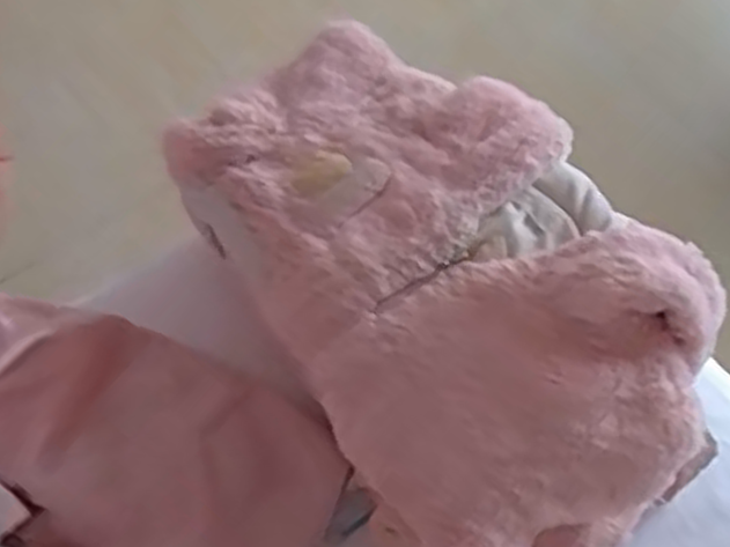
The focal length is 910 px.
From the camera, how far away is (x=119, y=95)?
1.434 meters

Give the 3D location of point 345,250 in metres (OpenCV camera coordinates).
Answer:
(-0.013, -0.015, 0.606)

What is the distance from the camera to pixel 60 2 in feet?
4.823

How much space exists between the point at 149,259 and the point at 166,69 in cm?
33.9

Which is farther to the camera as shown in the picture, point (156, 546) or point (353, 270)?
point (156, 546)

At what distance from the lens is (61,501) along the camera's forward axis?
63.0 cm

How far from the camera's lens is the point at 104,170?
1.373 meters

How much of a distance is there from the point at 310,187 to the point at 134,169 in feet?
2.677

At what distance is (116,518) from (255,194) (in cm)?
24.7

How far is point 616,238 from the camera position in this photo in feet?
1.927

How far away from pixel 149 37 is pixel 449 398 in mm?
1085

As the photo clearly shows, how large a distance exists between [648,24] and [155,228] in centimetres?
92.4

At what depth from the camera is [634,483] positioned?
0.567 metres

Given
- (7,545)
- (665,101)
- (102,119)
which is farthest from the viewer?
(665,101)

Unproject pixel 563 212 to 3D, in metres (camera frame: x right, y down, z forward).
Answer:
(0.137, -0.042, 0.630)

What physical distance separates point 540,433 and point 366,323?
5.14 inches

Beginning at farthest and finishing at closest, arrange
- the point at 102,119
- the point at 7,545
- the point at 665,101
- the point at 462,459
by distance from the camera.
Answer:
the point at 665,101
the point at 102,119
the point at 7,545
the point at 462,459

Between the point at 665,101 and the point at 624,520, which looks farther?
the point at 665,101

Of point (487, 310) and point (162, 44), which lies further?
point (162, 44)

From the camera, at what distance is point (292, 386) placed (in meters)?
0.740

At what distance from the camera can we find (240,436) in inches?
28.12

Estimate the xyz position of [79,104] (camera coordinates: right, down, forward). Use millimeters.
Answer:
(-437, -258, 1412)

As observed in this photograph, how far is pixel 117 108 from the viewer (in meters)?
1.425
